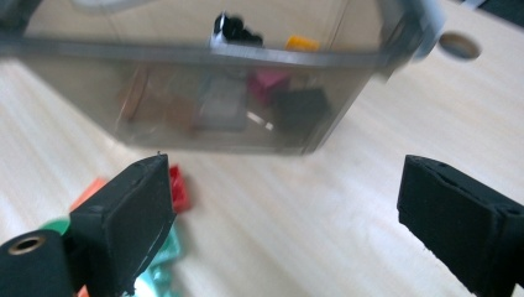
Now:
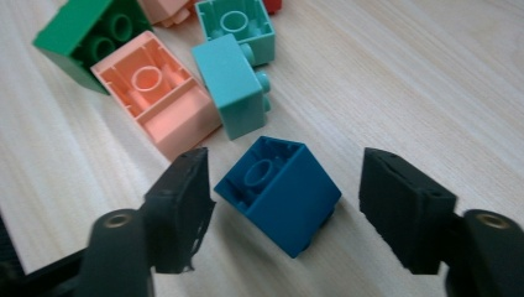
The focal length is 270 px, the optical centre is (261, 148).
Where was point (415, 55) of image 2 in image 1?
[286, 237]
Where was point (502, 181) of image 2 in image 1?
out of view
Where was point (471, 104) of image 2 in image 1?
[322, 276]
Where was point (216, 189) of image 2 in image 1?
out of view
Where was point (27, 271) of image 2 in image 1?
out of view
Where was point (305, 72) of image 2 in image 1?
[210, 260]
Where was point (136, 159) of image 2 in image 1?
out of view
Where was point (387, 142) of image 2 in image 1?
out of view
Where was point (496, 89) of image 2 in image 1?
[338, 262]
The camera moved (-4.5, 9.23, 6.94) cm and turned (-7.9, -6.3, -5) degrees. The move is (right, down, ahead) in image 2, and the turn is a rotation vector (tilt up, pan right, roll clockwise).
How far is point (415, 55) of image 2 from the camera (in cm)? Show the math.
Same point in image 1: (286, 237)
Lens distortion: small
Without the rotation = (286, 237) rotated by (7.9, 6.3, 5) degrees = (309, 201)
Parallax in y = 201 − 55 = 146 px
Pixels from centre = 201 − 148 = 53 px
Depth = (focal length × move down − pixels from centre × move ahead) ÷ parallax = (270 × 9.23 − 53 × 6.94) ÷ 146 = (2492.1 − 367.82) ÷ 146 = 2124.28 ÷ 146 = 14.5 cm
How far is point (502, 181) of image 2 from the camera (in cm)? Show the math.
Same point in image 1: out of view, so can't triangulate
Depth ≈ 11.8 cm
